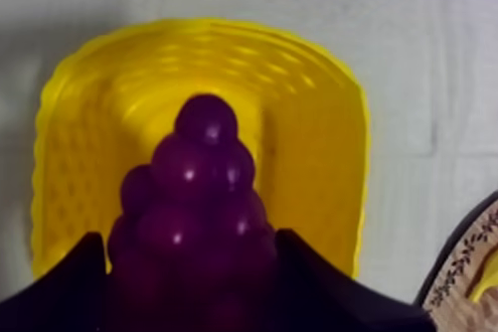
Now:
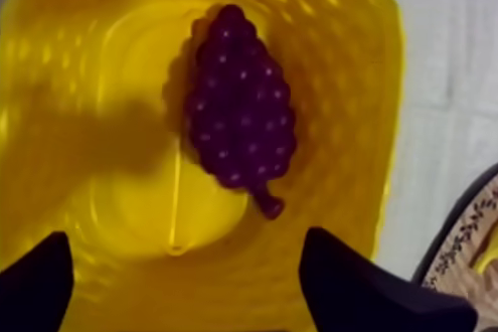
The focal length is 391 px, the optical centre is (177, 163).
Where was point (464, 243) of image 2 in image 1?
[457, 277]
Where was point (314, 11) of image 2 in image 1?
[296, 91]
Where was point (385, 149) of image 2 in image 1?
[355, 209]
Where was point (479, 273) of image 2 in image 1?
[475, 301]
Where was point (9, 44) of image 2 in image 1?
[45, 140]
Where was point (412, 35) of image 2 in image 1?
[395, 93]
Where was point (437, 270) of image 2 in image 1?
[432, 303]
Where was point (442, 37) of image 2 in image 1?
[423, 90]
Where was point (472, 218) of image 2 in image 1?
[463, 253]
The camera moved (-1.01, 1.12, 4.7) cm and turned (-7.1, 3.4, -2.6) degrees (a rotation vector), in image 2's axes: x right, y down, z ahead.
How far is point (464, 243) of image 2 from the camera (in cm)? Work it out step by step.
In image 1: (457, 277)
Lens distortion: too large to triangulate
Depth by eye ≈ 28.5 cm
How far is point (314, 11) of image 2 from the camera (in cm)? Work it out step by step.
In image 1: (296, 91)
Lens distortion: too large to triangulate
Depth by eye ≈ 20.9 cm
